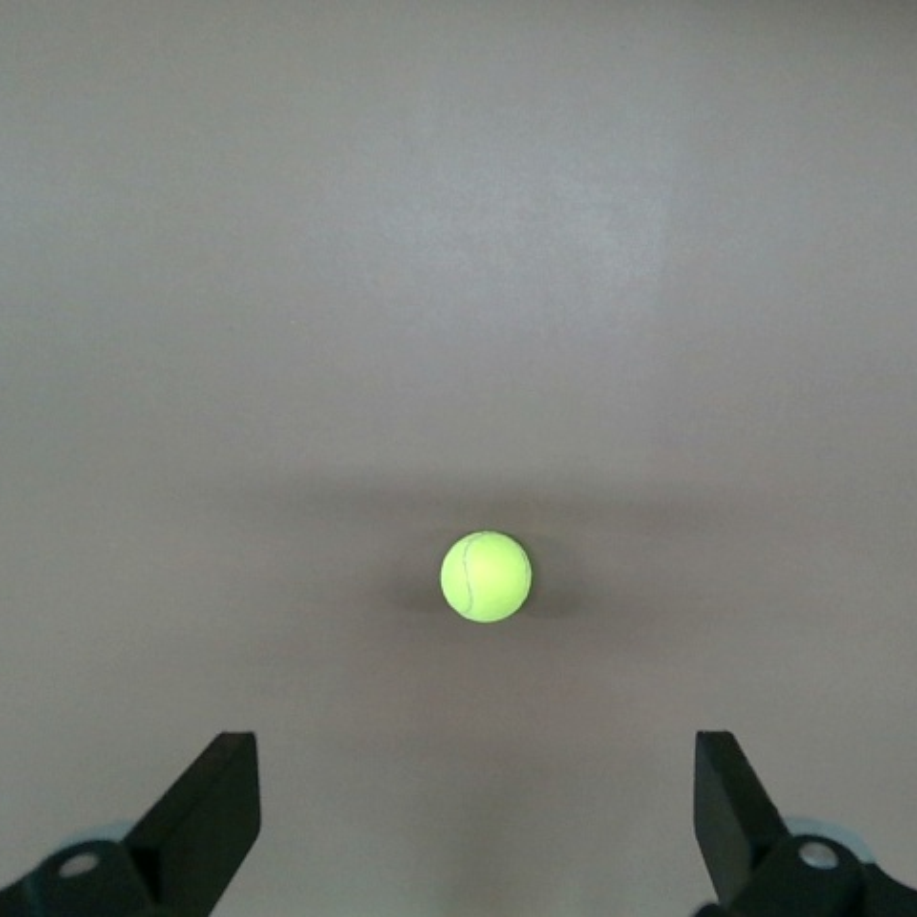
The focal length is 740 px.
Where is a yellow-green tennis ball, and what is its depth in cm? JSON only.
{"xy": [488, 572], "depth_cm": 49.9}
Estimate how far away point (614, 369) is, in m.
0.546
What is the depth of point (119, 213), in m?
0.525
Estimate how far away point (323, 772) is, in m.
0.610
